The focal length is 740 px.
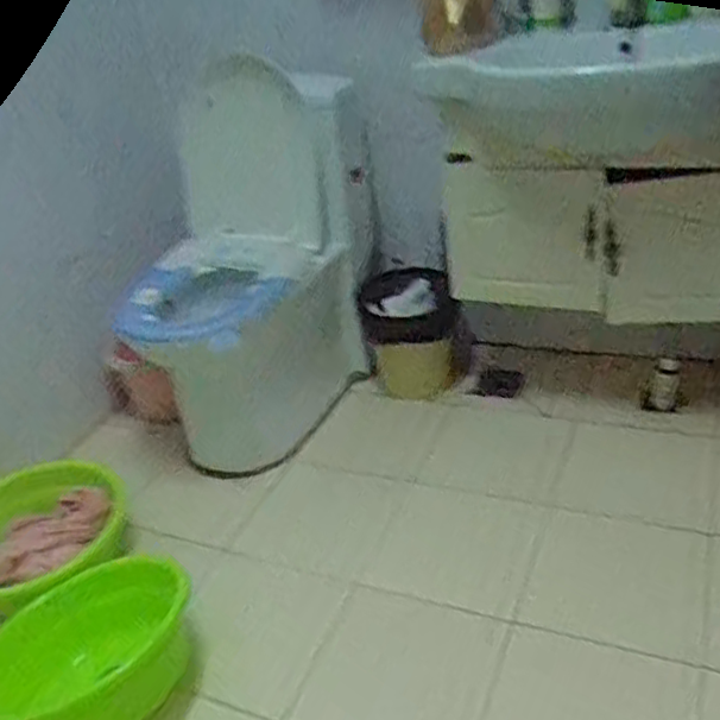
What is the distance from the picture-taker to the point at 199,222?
1.84m

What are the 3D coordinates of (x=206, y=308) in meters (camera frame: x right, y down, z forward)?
(-0.353, -0.119, 1.699)

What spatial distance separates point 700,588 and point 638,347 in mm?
537

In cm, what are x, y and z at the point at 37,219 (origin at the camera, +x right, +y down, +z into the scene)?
(-77.4, -33.8, 177.8)

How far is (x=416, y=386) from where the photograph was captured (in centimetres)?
191.4

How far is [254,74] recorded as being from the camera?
1.75 meters

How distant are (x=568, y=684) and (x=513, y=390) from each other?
0.84 meters

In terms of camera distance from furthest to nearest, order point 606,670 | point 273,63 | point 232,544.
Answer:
point 273,63, point 232,544, point 606,670

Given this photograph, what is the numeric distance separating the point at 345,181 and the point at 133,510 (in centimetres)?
89.3

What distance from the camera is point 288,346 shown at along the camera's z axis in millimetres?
1717

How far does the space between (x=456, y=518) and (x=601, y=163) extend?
714 mm

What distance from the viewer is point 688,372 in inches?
63.02

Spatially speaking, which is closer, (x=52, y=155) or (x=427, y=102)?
(x=427, y=102)

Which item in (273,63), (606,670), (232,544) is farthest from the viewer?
(273,63)

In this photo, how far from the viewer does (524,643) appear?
1.21m

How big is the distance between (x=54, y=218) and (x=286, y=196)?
1.848 feet

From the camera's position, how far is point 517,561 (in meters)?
1.42

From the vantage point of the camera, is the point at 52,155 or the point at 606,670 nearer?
the point at 606,670

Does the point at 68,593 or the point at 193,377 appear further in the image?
the point at 193,377

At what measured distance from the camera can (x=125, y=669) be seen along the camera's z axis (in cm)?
120.7

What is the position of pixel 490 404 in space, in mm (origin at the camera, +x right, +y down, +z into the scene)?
(325, 111, 1849)

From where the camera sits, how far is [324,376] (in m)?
1.82

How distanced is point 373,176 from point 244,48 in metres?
0.43
